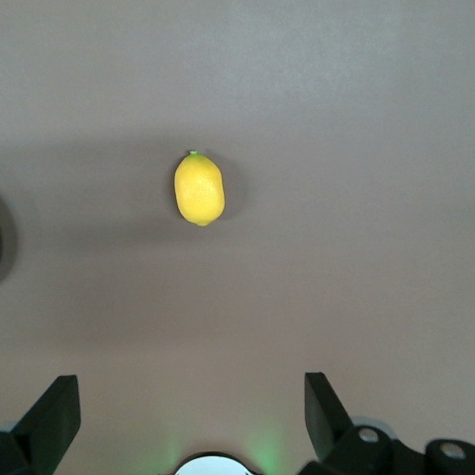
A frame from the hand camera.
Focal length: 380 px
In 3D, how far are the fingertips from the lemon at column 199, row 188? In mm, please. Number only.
314
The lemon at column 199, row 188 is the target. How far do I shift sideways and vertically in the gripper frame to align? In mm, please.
8 to the left / 85 up
